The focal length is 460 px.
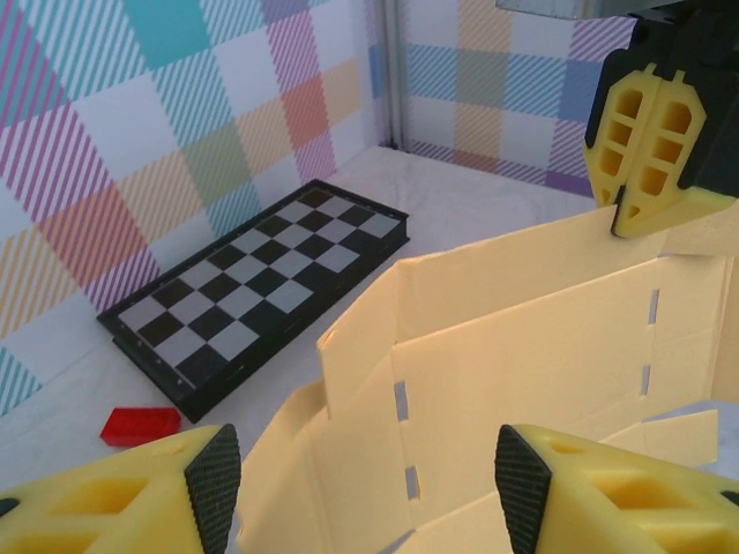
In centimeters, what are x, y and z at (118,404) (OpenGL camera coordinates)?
(-25.6, -13.2, -47.1)

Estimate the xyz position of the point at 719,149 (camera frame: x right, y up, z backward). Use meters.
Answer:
(0.118, 0.043, -0.148)

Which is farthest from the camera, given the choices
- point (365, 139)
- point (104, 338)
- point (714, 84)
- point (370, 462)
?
point (365, 139)

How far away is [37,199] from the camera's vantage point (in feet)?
1.43

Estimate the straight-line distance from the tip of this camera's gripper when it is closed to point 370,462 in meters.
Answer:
0.09

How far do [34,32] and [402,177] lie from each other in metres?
0.51

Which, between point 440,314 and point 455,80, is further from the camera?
point 455,80

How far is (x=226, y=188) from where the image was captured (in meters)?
0.61

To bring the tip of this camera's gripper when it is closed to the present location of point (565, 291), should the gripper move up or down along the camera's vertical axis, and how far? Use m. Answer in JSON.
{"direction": "up", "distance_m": 0.030}

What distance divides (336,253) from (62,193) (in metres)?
0.29

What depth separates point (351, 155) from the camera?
813 mm

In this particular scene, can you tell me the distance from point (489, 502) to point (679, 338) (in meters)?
0.13

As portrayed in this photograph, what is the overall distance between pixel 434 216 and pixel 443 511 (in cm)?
50.7

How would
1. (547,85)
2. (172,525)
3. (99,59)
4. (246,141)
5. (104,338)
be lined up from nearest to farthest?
1. (172,525)
2. (99,59)
3. (104,338)
4. (246,141)
5. (547,85)

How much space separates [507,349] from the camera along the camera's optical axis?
19.0cm

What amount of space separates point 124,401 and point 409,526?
1.275 ft

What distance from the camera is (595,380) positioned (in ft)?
0.71

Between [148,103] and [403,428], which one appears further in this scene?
[148,103]

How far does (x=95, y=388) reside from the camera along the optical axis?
0.49 meters

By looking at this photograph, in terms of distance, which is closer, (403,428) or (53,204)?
(403,428)

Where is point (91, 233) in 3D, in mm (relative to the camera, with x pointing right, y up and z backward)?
(-294, 49, -488)

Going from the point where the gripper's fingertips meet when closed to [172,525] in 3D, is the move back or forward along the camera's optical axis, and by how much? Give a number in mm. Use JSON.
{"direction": "back", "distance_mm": 29}

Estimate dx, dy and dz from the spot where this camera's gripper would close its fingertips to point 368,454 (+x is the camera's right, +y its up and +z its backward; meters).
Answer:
(0.002, -0.033, -0.084)

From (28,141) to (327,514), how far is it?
17.34 inches

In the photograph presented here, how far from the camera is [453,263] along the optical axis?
0.529 feet

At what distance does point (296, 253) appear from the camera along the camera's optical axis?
0.57 meters

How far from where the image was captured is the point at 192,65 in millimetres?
520
